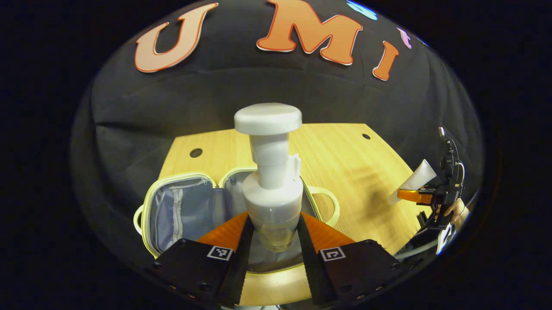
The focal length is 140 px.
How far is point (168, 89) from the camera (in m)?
0.329
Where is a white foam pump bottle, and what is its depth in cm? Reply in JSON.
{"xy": [265, 121], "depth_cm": 6.3}
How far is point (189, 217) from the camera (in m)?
0.277
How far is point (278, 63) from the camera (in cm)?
36.0
